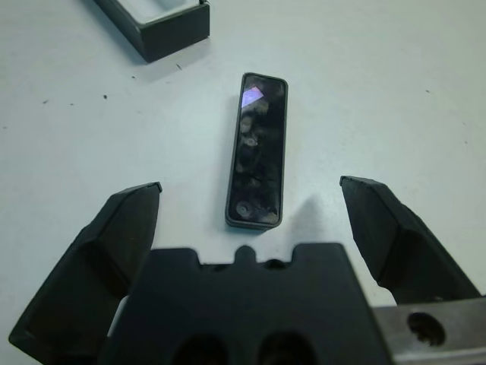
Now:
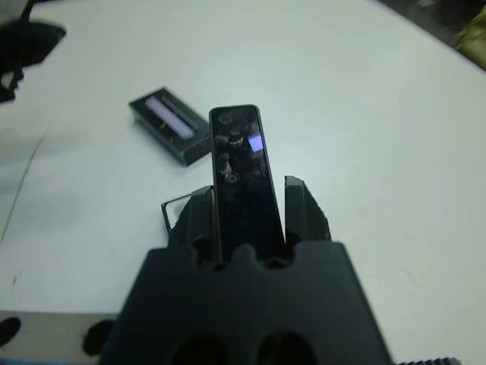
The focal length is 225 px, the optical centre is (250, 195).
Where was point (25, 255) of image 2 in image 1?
out of view
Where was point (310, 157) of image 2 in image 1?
out of view
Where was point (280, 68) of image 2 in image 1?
out of view
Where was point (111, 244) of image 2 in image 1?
out of view
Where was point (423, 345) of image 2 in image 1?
[388, 62]
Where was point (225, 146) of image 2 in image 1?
moved
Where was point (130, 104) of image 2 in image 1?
out of view
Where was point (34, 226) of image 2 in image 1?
out of view
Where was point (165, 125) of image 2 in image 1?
out of view
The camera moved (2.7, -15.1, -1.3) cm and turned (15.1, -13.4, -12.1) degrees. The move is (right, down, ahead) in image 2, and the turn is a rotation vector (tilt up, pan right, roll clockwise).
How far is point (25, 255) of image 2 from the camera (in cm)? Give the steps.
Same point in image 1: out of view, so can't triangulate
Depth ≈ 20.0 cm
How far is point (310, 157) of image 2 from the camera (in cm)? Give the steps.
Same point in image 1: out of view, so can't triangulate
Depth ≈ 27.9 cm
